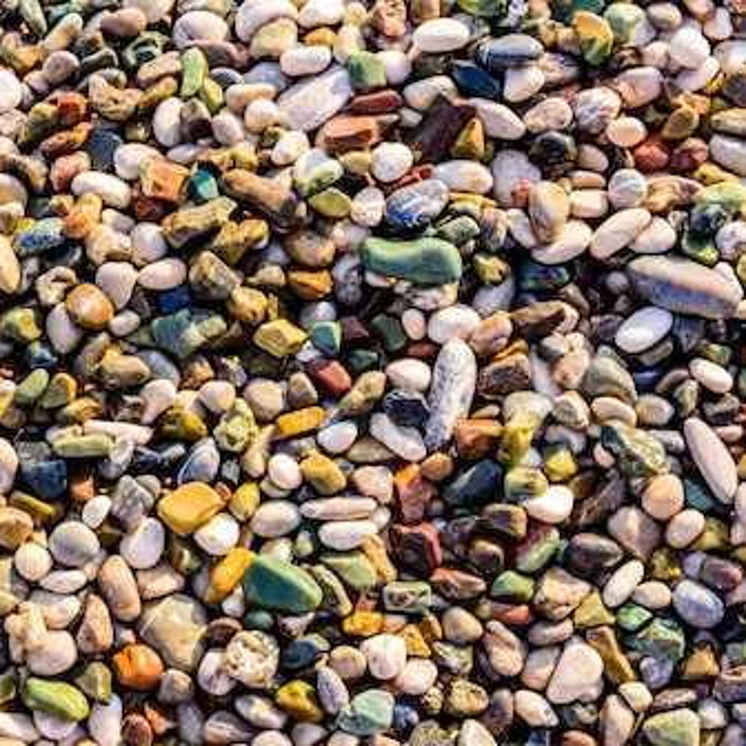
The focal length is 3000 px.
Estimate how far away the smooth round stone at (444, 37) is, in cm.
104.4
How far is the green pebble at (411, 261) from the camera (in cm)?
101.1
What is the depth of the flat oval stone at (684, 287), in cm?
100.6
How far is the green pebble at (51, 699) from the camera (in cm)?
98.4
